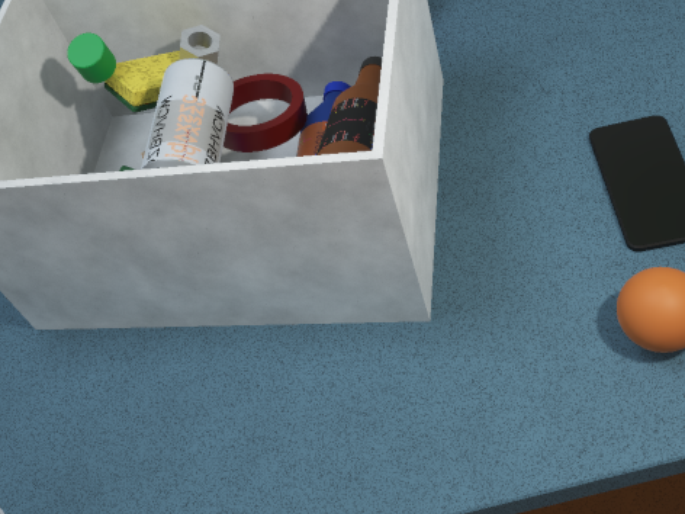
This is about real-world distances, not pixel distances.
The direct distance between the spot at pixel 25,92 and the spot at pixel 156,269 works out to 25.6 centimetres.
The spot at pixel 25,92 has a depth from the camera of 90.4 centimetres.
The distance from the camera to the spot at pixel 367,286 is 79.0 centimetres.
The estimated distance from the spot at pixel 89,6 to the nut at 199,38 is 12.8 centimetres.
